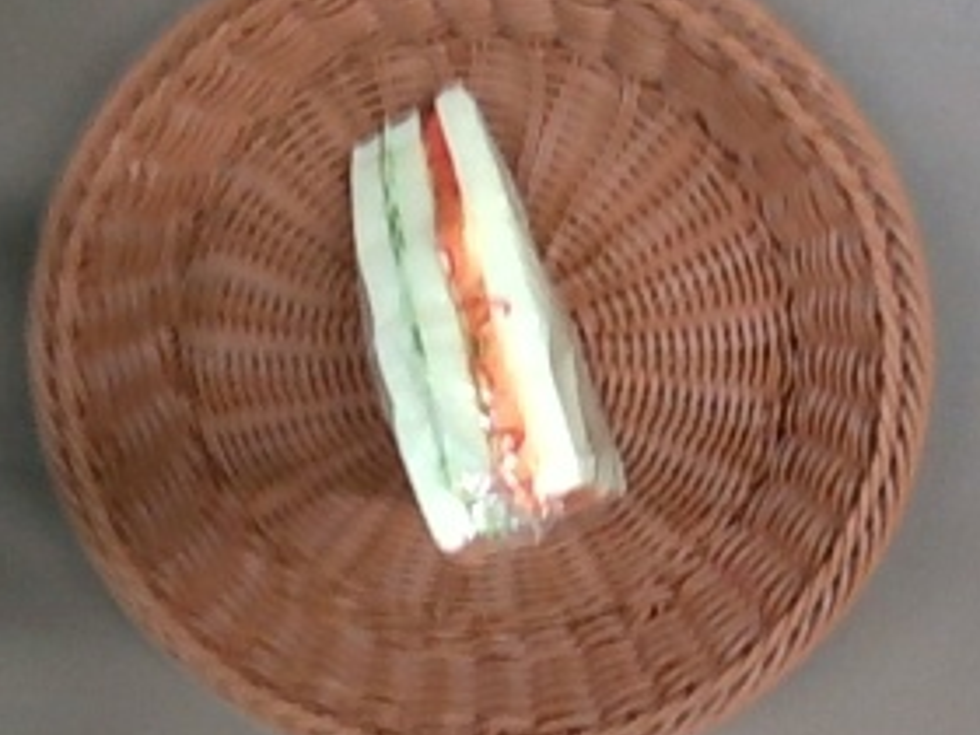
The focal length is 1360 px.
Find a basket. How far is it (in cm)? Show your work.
Position in the image: (778, 589)
Opposite edges: (29, 346), (932, 346)
Apparent span = 932 - 29 = 903 px
True span ~ 29.4 cm
Depth = focal length * true span / apparent span = 1360 * 29.4 / 903 = 44.3 cm
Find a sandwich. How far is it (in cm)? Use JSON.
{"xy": [477, 320], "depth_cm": 39.6}
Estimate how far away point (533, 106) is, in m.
0.456
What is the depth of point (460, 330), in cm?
39.7
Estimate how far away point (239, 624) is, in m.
0.492
